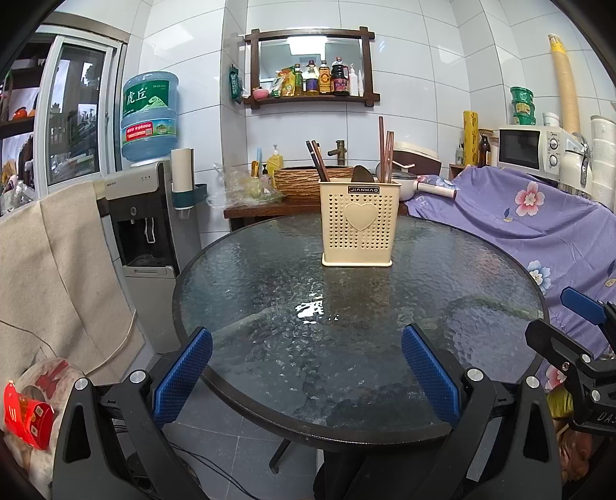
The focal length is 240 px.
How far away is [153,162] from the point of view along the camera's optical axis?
0.68 m

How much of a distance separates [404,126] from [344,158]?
0.44 m

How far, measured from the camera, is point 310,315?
0.31 metres

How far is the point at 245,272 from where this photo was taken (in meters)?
0.43

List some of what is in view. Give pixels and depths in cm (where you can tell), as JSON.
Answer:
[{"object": "glass table", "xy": [246, 277]}, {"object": "sliding window", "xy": [77, 108]}, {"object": "cream utensil holder", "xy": [360, 223], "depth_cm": 39.7}, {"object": "purple floral cloth", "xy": [539, 215]}]

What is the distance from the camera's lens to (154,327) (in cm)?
95.2

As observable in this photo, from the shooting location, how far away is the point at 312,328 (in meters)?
0.29

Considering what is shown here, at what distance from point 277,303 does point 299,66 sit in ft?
4.36

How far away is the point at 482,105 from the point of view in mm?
930

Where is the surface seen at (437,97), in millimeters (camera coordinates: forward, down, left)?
(1068, -1032, -828)

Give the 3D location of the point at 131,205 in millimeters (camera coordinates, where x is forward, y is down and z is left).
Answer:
(717, -211, 689)

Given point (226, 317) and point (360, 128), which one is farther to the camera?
point (360, 128)

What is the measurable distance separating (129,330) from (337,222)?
1.07 m

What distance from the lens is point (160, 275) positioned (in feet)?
2.75

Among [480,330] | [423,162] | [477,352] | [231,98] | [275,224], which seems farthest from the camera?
[423,162]

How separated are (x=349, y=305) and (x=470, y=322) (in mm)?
183

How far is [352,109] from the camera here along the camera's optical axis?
1157mm

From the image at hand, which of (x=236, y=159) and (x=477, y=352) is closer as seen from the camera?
(x=477, y=352)
